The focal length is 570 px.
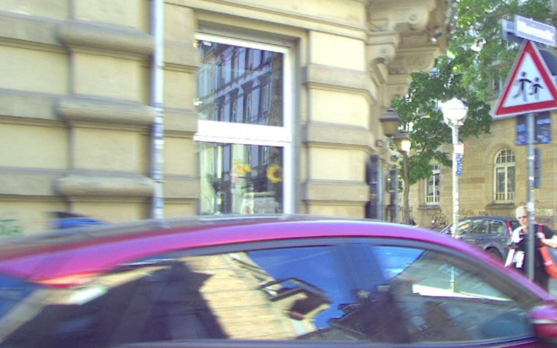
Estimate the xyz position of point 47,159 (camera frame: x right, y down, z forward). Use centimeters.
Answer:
(-211, -13, 537)

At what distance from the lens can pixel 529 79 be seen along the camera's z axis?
19.0ft

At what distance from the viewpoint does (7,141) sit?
17.2ft

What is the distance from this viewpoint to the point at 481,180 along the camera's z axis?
23167 millimetres

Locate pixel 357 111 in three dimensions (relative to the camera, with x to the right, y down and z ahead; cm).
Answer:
(98, -74, 716)

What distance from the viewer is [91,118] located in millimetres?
5417

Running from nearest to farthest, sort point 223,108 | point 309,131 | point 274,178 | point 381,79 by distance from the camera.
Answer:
point 309,131 → point 274,178 → point 381,79 → point 223,108

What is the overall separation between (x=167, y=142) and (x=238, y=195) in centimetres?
847

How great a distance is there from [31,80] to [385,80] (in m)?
5.88

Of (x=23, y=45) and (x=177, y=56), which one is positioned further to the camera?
(x=177, y=56)

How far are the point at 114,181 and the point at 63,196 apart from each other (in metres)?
0.48

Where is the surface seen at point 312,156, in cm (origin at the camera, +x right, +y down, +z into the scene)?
(41, -20, 685)

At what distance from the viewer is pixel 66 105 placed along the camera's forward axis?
5229 millimetres

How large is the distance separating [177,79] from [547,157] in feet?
59.1

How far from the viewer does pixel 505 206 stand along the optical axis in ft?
72.5

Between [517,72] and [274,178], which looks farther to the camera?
[274,178]

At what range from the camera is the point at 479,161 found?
23295 millimetres

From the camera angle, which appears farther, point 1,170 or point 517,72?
point 517,72

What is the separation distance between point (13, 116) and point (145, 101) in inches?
48.4

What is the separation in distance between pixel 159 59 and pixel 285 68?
175cm

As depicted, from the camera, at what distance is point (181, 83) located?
6129 mm

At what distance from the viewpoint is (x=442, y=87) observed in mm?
23365

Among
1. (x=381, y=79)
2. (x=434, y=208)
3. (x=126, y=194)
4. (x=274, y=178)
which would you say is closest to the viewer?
(x=126, y=194)
